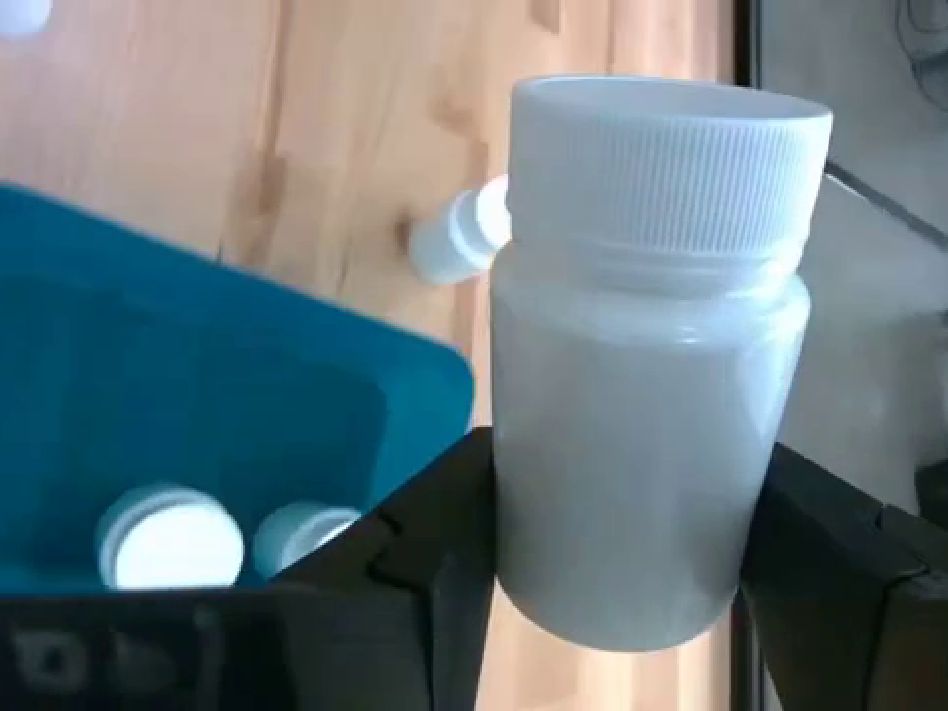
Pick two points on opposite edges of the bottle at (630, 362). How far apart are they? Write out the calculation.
True span ≈ 3.3 cm
Edge pixels: (492, 346), (790, 382)
Span in pixels = √((790 − 492)² + (382 − 346)²) = 300 px
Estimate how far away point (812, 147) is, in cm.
6.0
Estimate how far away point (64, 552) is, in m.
0.24
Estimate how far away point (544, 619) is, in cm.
8.4
